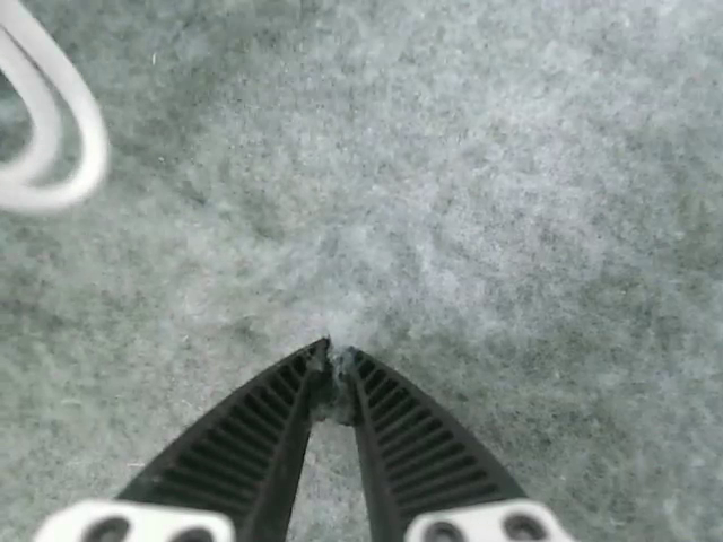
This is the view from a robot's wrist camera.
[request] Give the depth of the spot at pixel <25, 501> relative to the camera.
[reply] 139 mm
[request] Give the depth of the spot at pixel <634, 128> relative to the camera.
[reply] 140 mm
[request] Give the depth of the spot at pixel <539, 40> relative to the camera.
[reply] 143 mm
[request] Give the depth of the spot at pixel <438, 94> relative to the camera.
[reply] 143 mm
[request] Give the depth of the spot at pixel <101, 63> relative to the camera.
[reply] 149 mm
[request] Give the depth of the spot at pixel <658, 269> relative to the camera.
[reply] 136 mm
